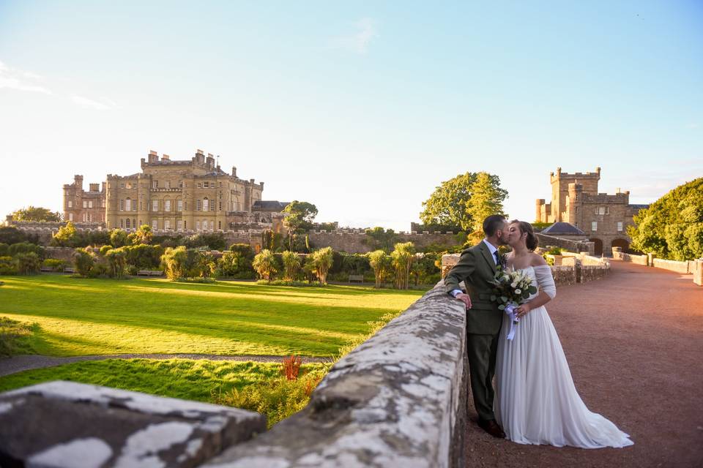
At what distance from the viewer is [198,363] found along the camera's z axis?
9938 mm

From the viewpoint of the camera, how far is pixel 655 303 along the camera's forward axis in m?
13.1

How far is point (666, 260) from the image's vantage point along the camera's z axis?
29.9 metres

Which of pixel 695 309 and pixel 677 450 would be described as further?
pixel 695 309

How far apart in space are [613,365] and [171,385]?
7.63 meters

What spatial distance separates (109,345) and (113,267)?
23.3 meters

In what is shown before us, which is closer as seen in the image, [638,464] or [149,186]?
[638,464]

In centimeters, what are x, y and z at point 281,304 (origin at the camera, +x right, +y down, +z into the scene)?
(-313, 316, 2036)

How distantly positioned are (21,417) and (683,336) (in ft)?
34.2

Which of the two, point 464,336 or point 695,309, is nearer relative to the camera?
point 464,336

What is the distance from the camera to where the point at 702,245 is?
26703 mm

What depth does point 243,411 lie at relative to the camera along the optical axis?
61.6 inches

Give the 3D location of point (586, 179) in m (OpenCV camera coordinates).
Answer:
(34.17, -7.94, 66.19)

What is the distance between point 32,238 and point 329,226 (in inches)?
1393

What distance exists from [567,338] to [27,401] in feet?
29.0

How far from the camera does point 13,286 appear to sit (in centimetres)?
2581

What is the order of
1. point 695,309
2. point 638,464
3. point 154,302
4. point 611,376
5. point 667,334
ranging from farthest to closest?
point 154,302 → point 695,309 → point 667,334 → point 611,376 → point 638,464

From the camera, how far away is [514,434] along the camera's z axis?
4191mm

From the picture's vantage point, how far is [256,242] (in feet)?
158

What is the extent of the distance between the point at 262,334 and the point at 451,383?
469 inches

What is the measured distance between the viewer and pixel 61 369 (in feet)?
32.0

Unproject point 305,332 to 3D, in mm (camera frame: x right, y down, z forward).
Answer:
(-1375, 2959, 13656)

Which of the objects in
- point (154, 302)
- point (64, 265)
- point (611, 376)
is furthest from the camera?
point (64, 265)
